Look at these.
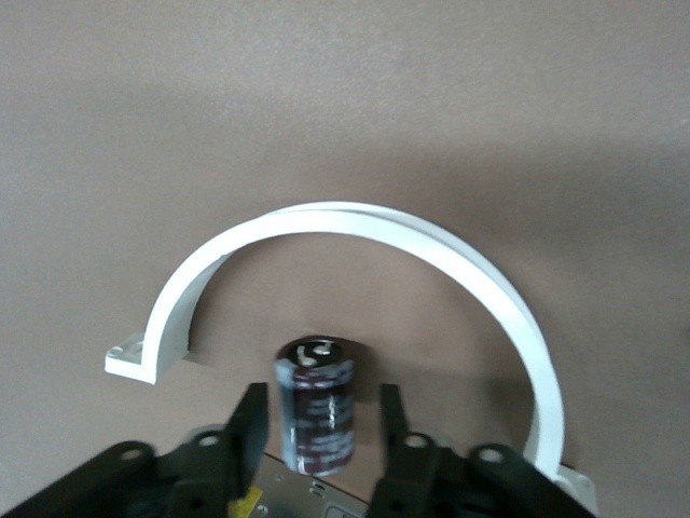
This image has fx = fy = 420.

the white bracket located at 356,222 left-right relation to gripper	Right
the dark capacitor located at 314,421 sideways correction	Left: 0.002 metres
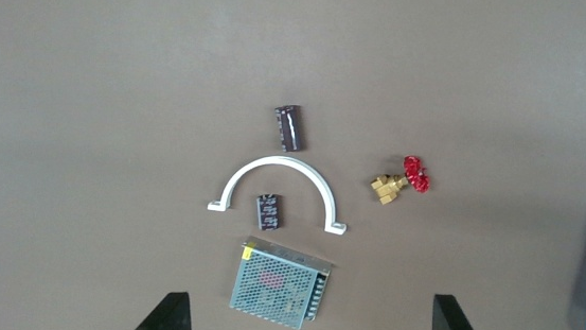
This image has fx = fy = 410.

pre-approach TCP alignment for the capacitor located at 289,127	Left: 0.054 metres, up: 0.073 metres
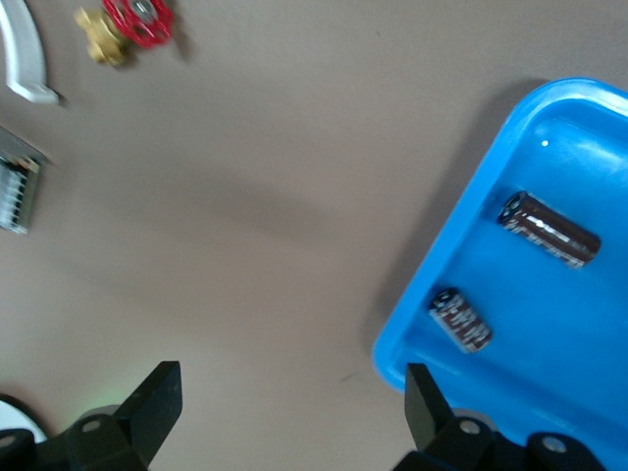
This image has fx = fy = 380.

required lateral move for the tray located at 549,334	Right
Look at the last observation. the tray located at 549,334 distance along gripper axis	0.140 metres
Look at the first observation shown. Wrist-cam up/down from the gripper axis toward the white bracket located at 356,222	Up
